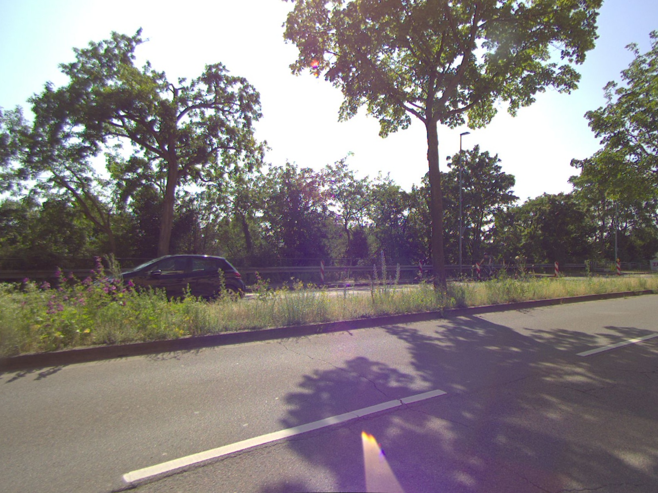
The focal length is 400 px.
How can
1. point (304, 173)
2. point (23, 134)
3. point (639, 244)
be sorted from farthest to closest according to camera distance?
1. point (639, 244)
2. point (304, 173)
3. point (23, 134)

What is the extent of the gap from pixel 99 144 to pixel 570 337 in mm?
20088

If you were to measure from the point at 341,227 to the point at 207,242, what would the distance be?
8882 millimetres

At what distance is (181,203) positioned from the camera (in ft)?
72.4

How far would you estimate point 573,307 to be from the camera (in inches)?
410

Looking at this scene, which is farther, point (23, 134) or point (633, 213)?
point (633, 213)

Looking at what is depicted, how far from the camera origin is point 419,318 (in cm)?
855

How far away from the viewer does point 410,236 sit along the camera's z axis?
28.1m

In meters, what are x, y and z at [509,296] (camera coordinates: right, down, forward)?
(4.85, 1.29, 10.67)

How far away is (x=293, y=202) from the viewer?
2357 cm

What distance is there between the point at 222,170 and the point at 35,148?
8453 millimetres

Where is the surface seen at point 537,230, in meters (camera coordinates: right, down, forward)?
(19.43, -1.45, 37.09)

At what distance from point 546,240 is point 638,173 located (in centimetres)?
2062

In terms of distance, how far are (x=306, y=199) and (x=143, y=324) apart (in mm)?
19006

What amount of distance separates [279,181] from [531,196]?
1149 inches

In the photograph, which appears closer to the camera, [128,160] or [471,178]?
[128,160]

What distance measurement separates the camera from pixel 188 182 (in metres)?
24.1

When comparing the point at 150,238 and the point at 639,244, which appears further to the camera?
the point at 639,244

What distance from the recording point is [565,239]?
40.9m

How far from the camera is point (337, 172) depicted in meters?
25.6

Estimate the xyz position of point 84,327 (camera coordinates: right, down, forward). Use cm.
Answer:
(-350, 111, 593)

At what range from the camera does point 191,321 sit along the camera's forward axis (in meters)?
6.66

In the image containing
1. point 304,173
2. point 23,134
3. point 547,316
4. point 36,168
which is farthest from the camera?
point 304,173
